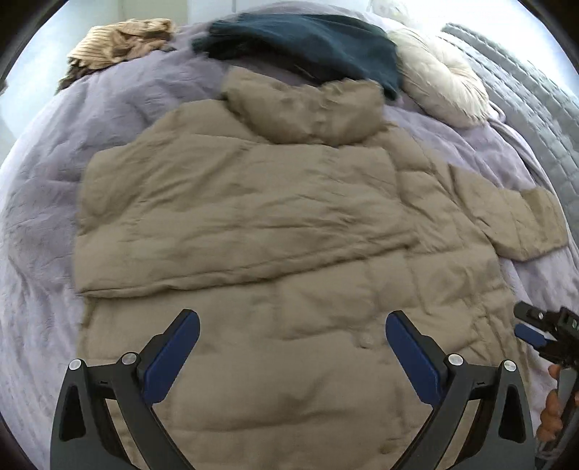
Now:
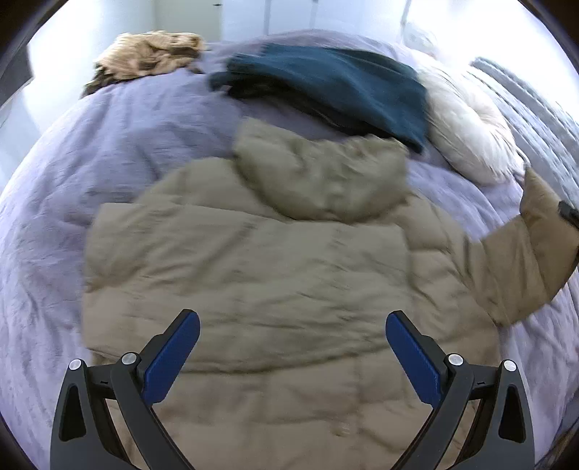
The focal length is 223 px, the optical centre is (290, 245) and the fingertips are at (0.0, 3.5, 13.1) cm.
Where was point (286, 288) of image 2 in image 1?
[285, 193]
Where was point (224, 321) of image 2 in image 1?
[227, 227]
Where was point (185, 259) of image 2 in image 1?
[184, 176]
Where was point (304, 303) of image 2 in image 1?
[306, 203]
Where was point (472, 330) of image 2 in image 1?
[470, 243]
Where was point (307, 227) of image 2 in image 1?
[298, 147]
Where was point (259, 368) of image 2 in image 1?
[268, 275]
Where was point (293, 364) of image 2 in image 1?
[302, 268]
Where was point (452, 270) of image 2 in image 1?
[440, 188]
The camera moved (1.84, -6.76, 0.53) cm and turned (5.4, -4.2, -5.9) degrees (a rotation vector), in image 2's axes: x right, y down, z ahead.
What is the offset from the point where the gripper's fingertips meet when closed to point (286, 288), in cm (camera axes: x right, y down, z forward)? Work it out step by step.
Same point in image 1: (285, 193)
Lens distortion: small
With the camera's turn undone = (285, 193) rotated by (-5.4, 4.2, 5.9) degrees = (306, 215)
Disparity in y = 215 − 288 = -73 px
Pixels from centre = 215 − 245 = -30 px
Depth = (focal length × move down − pixels from centre × move ahead) / disparity = (223 × (-6.76) − (-30) × 0.53) / (-73) = (-1507.48 − (-15.9)) / (-73) = -1491.58 / (-73) = 20.4 cm
Right of the camera = (x − centre x) × depth / focal length = (286 − 290) × 20.4 / 223 = -0.4 cm
Down from the camera = (y − centre y) × depth / focal length = (288 − 245) × 20.4 / 223 = 3.9 cm
Offset = (right, down, depth) − fingertips = (-0.4, 3.9, 20.4) − (0.0, 3.5, 13.1) = (-0.4, 0.4, 7.3) cm
Between the fingers? no
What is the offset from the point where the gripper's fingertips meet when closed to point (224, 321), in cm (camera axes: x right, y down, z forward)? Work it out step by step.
Same point in image 1: (227, 227)
Lens distortion: too large to triangulate
Estimated depth ≈ 18.2 cm
Right of the camera ≈ -5.8 cm
Down from the camera ≈ 6.7 cm
Offset = (right, down, depth) − fingertips = (-5.8, 6.7, 18.2) − (0.0, 3.5, 13.1) = (-5.8, 3.2, 5.1) cm
Between the fingers? no
